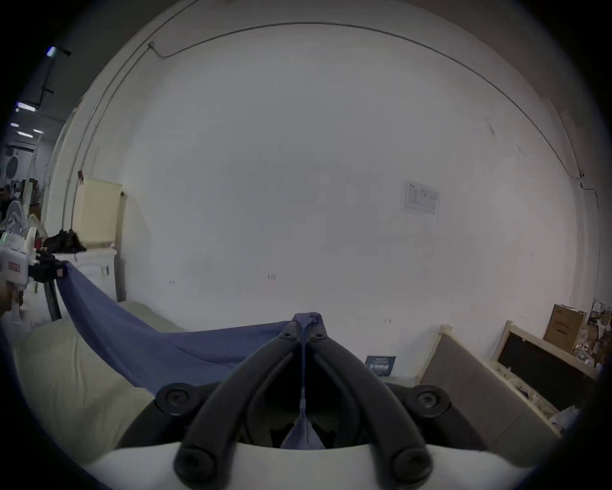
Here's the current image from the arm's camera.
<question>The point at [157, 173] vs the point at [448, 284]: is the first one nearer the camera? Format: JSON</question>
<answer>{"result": false}</answer>
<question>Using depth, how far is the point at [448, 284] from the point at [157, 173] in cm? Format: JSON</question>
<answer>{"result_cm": 193.6}</answer>
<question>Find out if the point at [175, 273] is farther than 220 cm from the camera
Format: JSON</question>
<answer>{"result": false}</answer>
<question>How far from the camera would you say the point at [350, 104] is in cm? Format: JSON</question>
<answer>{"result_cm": 79.2}</answer>
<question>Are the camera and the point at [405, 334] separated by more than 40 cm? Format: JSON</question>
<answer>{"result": true}</answer>
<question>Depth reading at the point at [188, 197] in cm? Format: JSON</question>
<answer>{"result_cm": 88.2}</answer>
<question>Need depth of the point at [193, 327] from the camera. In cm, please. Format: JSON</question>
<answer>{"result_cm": 90.2}</answer>
